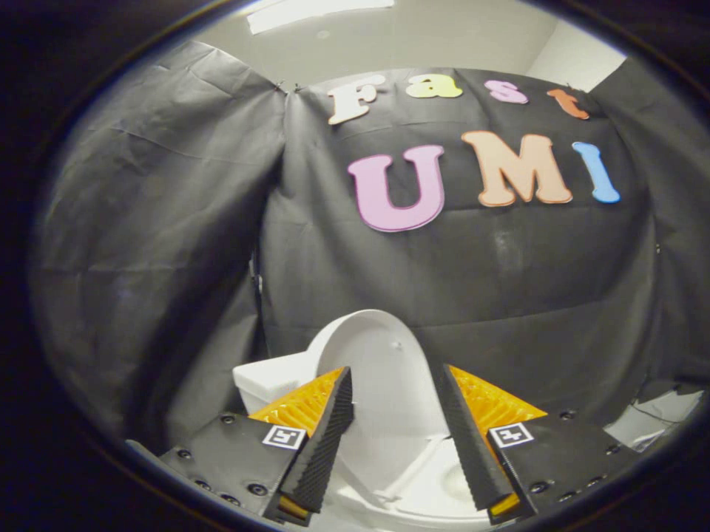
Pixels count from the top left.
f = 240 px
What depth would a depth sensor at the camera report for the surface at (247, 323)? 26.7 in from the camera.
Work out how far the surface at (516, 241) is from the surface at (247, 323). Somewhere around 33.4 in.
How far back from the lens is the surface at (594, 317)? 18.6 in, roughly.
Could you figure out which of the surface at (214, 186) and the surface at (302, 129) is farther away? That would be the surface at (302, 129).
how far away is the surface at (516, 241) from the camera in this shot About 22.8 in.
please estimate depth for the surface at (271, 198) The camera is 31.9 in from the surface at (271, 198).
